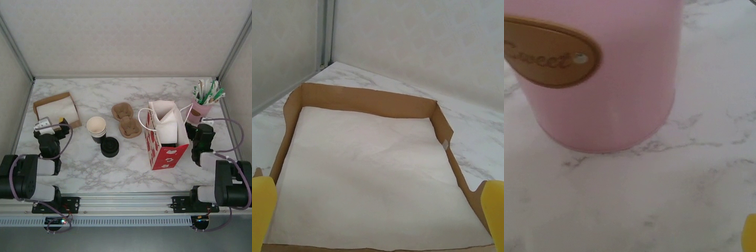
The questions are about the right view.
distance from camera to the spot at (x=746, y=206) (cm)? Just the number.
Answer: 16.9
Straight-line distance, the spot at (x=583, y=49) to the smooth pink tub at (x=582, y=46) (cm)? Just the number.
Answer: 0.2
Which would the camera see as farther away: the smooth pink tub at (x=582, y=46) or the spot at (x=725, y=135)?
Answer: spot at (x=725, y=135)
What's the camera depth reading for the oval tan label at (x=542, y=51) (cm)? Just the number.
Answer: 11.7
